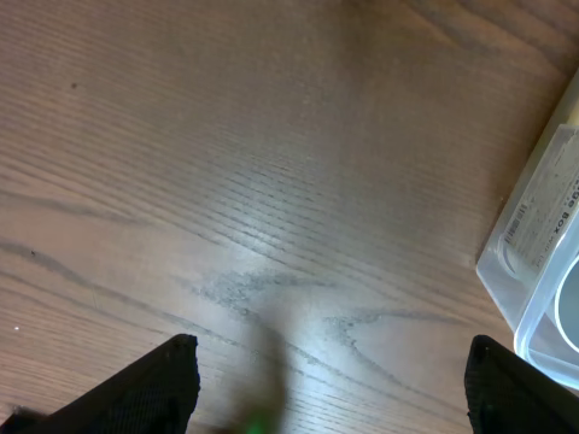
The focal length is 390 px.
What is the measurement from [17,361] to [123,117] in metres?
0.224

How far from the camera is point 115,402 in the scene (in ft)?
0.222

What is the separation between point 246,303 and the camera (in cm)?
30.2

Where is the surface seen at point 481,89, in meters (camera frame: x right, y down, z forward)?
(0.125, -0.083, 0.243)

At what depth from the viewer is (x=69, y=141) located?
280 millimetres

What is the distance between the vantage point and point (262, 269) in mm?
293

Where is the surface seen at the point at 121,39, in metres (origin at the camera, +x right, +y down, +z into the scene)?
(-0.106, -0.113, 0.258)

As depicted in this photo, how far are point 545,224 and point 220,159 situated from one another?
0.204 meters

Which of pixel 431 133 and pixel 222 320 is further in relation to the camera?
pixel 222 320

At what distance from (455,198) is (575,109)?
88 millimetres

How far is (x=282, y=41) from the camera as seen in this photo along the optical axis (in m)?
0.248

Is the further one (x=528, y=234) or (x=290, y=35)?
(x=290, y=35)

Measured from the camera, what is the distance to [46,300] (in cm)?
31.8

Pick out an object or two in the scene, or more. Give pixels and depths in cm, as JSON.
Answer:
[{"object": "printed label", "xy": [559, 181], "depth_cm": 20.1}]

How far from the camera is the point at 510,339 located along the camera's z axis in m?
0.290

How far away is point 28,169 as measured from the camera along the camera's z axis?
289 mm

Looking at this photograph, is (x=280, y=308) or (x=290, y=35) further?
(x=280, y=308)

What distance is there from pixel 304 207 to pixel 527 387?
218 millimetres
